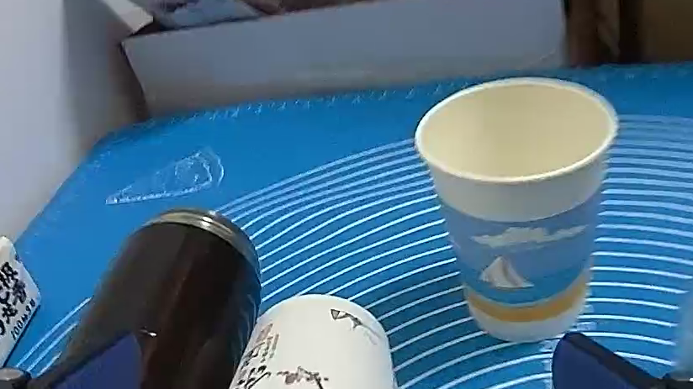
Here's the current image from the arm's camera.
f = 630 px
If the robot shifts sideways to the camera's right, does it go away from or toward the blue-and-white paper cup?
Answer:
toward
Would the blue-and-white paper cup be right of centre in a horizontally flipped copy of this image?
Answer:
no
